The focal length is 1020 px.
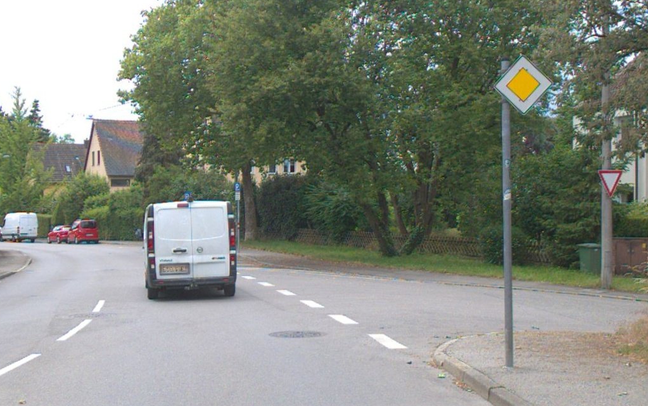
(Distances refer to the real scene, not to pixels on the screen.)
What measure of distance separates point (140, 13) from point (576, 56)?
131 ft

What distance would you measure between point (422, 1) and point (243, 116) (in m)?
7.34

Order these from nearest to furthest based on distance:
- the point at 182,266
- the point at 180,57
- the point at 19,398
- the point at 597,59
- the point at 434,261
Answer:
the point at 19,398
the point at 597,59
the point at 182,266
the point at 434,261
the point at 180,57

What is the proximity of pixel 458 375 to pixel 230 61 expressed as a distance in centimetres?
2638

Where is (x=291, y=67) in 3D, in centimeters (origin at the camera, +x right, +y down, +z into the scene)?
(-112, -431, 3441)

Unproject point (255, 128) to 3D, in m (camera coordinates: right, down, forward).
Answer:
(-2.35, -2.44, 35.16)

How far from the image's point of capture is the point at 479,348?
40.1ft

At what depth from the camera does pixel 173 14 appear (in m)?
51.8

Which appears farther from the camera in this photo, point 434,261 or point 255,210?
point 255,210

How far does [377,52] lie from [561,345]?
23.0 metres

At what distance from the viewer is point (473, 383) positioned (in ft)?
33.1

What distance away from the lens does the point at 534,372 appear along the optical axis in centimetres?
1000

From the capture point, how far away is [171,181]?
65994 millimetres

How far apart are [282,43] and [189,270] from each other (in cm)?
1655

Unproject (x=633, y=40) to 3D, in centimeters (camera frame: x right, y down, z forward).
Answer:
(373, -186, 1280)

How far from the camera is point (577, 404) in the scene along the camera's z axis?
8387 millimetres

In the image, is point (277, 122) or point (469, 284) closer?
point (469, 284)

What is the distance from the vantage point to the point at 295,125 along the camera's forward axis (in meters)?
36.1

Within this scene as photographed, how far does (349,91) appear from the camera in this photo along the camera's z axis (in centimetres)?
3441

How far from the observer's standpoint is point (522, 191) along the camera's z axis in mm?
39705

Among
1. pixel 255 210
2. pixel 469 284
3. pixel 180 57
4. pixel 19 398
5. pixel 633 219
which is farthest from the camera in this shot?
pixel 255 210

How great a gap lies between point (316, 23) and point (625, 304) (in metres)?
15.6

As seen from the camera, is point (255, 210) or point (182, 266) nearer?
point (182, 266)
